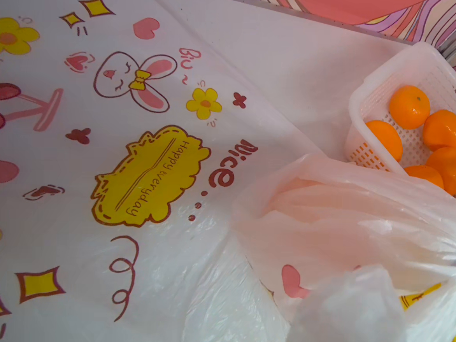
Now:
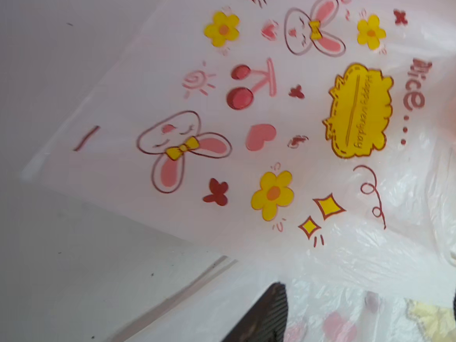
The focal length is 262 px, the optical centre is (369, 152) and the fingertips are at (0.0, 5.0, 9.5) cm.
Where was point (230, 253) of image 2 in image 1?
out of view
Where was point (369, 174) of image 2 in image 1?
[131, 248]
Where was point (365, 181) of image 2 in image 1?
[121, 256]
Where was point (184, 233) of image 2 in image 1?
out of view
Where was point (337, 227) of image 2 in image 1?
[37, 313]
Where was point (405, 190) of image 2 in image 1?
[174, 273]
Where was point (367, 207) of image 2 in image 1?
[108, 289]
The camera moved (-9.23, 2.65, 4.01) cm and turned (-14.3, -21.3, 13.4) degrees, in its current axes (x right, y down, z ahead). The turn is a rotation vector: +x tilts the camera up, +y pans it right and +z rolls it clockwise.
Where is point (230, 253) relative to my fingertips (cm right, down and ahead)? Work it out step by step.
Same point in image 1: out of view, so can't triangulate
Depth ≈ 22.3 cm
Right of the camera ≈ -11.9 cm
Down from the camera ≈ 8.1 cm
From the fingertips = (right, down, depth) - fingertips = (-11.9, 8.1, 22.3) - (0.0, 5.0, 9.5) = (-11.9, 3.1, 12.8) cm
Is that point where the fingertips would close? no
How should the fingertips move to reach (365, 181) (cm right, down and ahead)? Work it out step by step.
Same point in image 1: (121, 256)
Lens distortion: small
With the camera's turn undone = (121, 256) rotated by (14.3, 21.3, -13.4) degrees = (287, 203)
Shift in x = 287 - 365 = -78 px
Pixels from centre = 287 - 369 = -82 px
Depth = (focal length · move right - pixels from centre · move ahead) / shift = (262 · (-9.23) - (-82) · 4.01) / (-78) = (-2418.26 - (-328.82)) / (-78) = -2089.44 / (-78) = 26.8 cm
Right of the camera ≈ -0.4 cm
Down from the camera ≈ 2.8 cm
From the fingertips = (right, down, depth) - fingertips = (-0.4, 2.8, 26.8) - (0.0, 5.0, 9.5) = (-0.4, -2.2, 17.3) cm
Is that point where the fingertips would close? no
